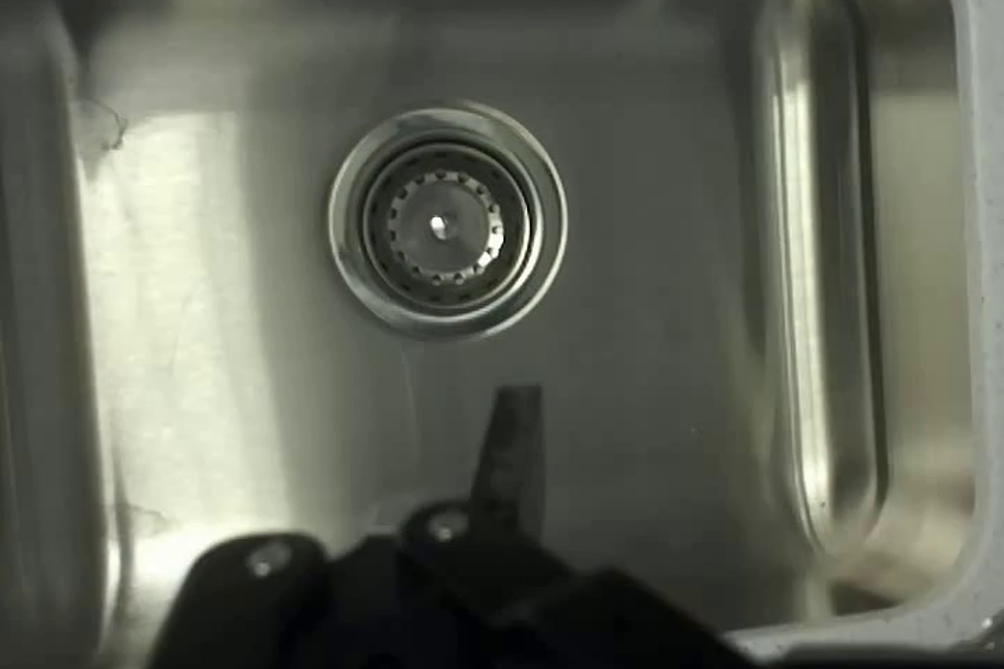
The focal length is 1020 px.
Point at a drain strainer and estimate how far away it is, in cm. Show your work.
Pixel: (449, 197)
Edges: (329, 220), (564, 220)
Apparent span = 564 - 329 = 235 px
True span ~ 11.5 cm
Depth = focal length * true span / apparent span = 1020 * 11.5 / 235 = 49.9 cm
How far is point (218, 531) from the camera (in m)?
0.479
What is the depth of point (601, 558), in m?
0.518
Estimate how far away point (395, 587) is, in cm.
11.2
